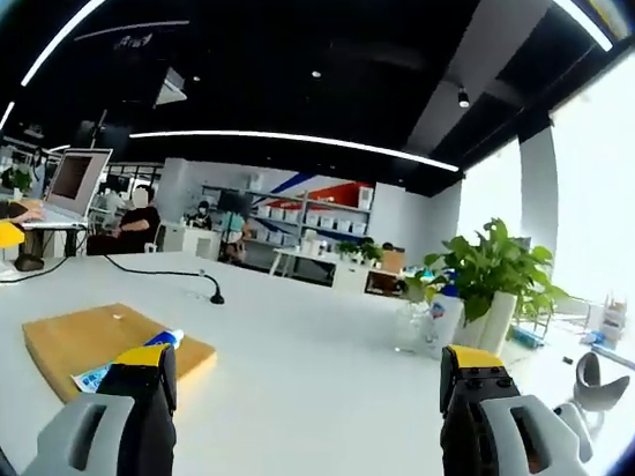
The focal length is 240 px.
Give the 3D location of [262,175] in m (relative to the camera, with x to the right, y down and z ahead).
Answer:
(-1.254, -1.451, 5.403)

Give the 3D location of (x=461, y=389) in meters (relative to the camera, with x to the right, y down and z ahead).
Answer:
(0.053, 0.055, 0.065)

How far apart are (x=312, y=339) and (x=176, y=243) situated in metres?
3.225

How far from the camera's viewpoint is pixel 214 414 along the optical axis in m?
0.191

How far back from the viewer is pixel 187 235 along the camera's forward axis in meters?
3.135

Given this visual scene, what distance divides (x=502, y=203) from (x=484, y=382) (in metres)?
3.357

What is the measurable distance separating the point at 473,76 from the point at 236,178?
5091 millimetres

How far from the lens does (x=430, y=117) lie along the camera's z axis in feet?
8.499

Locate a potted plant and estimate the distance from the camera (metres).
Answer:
[492, 275], 0.460 metres

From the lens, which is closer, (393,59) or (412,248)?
(393,59)

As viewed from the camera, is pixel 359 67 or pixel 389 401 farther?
pixel 359 67

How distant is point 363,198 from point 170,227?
373.8 centimetres

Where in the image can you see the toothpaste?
(94,377)

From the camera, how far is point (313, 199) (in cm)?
523.6

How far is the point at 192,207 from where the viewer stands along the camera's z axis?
5.295m

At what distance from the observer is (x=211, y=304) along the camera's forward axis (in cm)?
54.4

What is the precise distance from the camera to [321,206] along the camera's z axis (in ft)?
17.058

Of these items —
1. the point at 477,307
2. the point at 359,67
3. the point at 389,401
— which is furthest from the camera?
the point at 359,67

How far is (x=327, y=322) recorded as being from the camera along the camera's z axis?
601mm
